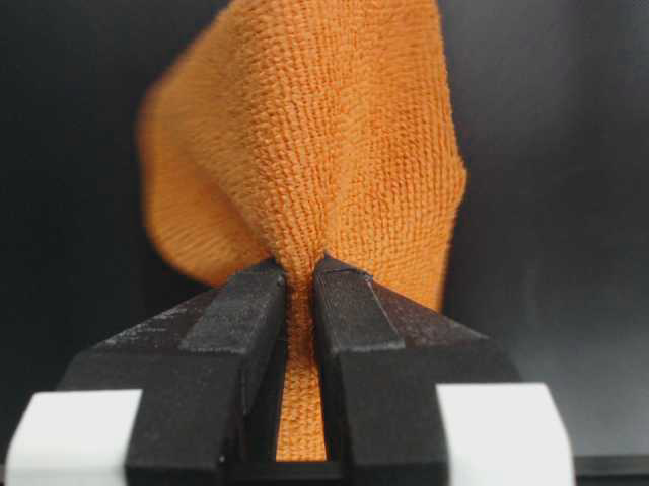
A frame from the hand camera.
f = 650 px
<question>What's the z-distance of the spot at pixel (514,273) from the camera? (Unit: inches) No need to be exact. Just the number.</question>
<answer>9</answer>
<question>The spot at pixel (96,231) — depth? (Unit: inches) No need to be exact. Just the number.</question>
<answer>9</answer>
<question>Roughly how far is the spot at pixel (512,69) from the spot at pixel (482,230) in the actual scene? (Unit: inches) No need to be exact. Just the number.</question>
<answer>2</answer>
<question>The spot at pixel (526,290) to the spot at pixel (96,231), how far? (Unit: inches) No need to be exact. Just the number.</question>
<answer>6</answer>
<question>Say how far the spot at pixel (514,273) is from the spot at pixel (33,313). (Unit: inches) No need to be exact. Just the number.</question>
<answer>7</answer>
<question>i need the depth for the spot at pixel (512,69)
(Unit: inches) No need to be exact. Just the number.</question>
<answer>8</answer>
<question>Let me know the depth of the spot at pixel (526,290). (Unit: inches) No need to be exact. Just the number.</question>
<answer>9</answer>
